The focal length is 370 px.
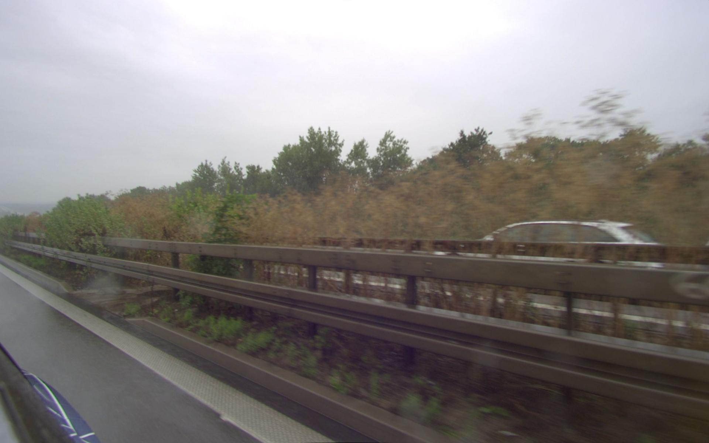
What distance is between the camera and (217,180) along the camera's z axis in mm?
59004

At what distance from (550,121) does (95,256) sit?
1045 centimetres

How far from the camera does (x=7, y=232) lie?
774 inches

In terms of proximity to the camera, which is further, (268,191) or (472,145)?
(268,191)

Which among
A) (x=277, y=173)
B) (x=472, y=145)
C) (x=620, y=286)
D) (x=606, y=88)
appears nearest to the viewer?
(x=620, y=286)

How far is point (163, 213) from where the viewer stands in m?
9.69

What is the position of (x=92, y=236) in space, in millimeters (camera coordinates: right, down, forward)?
(-6984, 434, 10034)

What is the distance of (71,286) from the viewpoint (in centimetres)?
907

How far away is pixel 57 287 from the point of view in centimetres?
872

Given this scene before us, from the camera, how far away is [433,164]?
32312 millimetres

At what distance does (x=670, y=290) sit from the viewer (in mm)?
2123

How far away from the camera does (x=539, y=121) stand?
3313 millimetres

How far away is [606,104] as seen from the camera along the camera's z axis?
2.93 m

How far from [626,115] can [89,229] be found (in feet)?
34.1

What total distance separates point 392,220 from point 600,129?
3.07 meters

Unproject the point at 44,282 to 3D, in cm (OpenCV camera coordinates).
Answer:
(-787, 156, 954)

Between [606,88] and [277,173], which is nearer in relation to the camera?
[606,88]

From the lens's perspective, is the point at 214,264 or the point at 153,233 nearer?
the point at 214,264

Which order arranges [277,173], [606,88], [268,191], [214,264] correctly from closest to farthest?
1. [606,88]
2. [214,264]
3. [277,173]
4. [268,191]

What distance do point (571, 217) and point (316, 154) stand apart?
129 ft

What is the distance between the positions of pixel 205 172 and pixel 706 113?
64.3m

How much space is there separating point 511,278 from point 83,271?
11683 mm

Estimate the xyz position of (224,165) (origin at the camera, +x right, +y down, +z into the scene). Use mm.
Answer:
(-20165, -8631, 59536)
